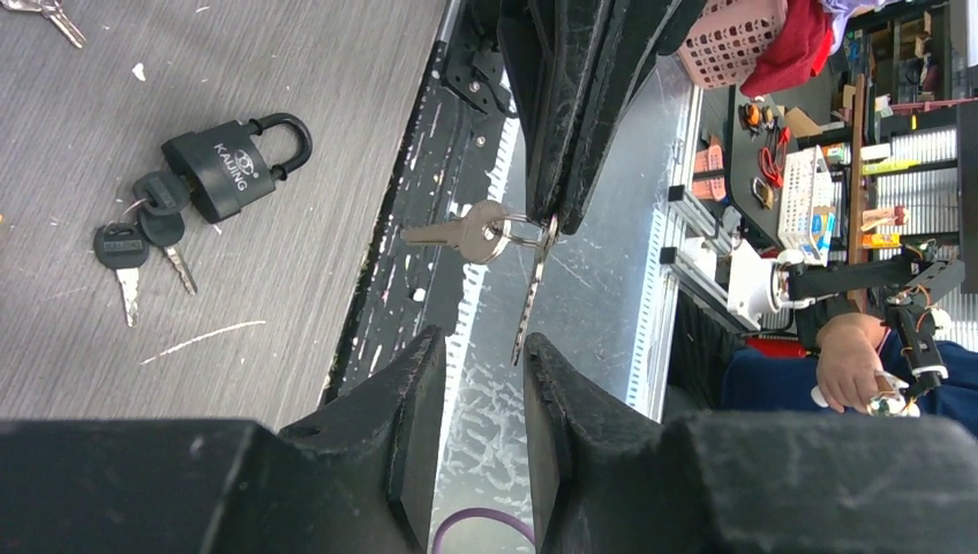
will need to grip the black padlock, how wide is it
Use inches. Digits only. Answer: 2.0
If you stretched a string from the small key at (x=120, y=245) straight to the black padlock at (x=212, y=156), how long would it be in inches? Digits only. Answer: 3.0
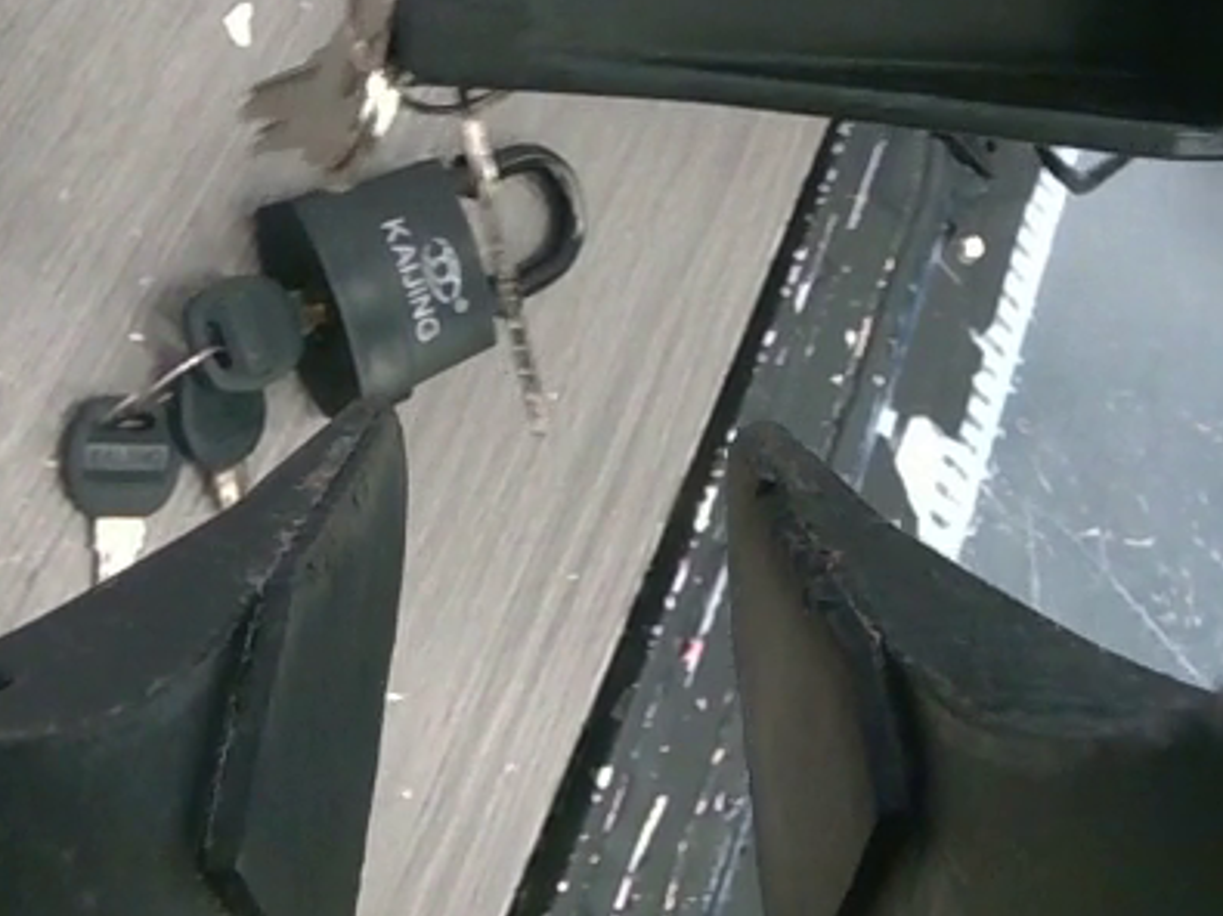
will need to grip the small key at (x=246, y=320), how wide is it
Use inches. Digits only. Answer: 1.1
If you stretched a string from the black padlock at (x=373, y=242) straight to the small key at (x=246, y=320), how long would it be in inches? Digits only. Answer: 1.4
